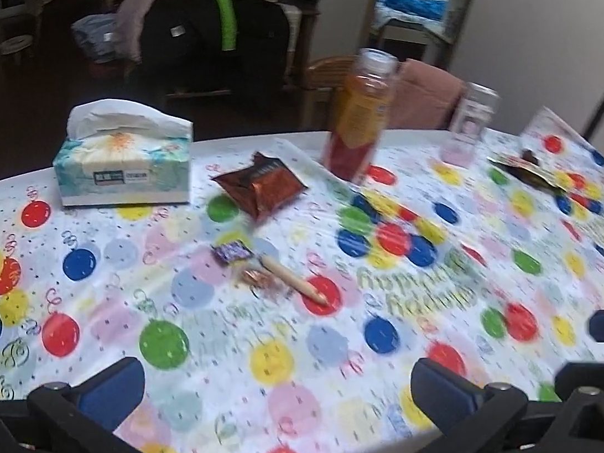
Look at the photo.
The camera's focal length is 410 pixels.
For the balloon-print tablecloth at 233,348 versus the small purple candy, closer to the camera is the balloon-print tablecloth.
Between the dark snack wrapper and the wooden stick, the one that comes first in depth is the wooden stick.
In reality, the orange drink bottle is 0.06 m wide.
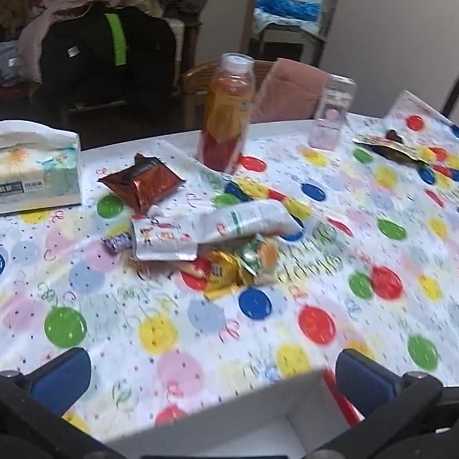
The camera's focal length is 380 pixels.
For the tissue box at 22,171 versus the orange drink bottle, closer to the camera is the tissue box.
Between the white cardboard box at 223,418 and the brown-red packet, the one that comes first in depth is the white cardboard box.
